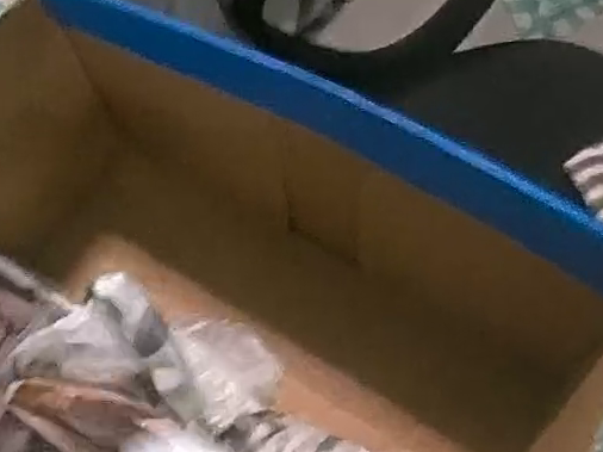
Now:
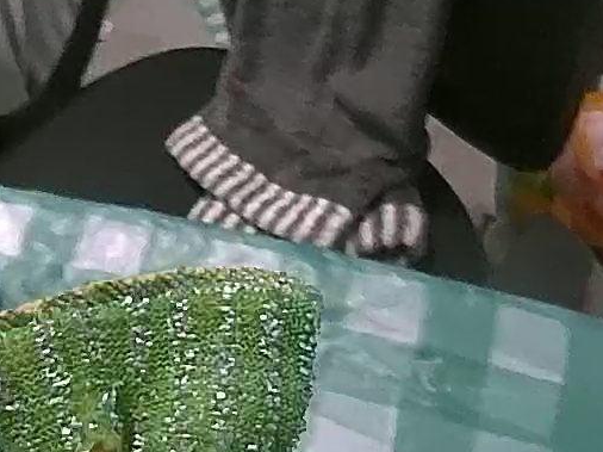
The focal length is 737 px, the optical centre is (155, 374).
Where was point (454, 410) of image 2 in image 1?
out of view
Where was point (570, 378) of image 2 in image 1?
out of view
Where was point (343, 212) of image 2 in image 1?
out of view
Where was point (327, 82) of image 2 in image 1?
out of view
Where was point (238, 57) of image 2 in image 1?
out of view
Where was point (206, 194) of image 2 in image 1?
out of view
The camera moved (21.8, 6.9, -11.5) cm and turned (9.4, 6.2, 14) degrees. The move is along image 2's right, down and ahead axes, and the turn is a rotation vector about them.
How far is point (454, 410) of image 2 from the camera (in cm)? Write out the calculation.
In image 1: out of view, so can't triangulate
Depth by eye ~ 29.9 cm
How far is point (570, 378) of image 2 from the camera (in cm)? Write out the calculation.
In image 1: out of view, so can't triangulate
Depth by eye ~ 29.0 cm
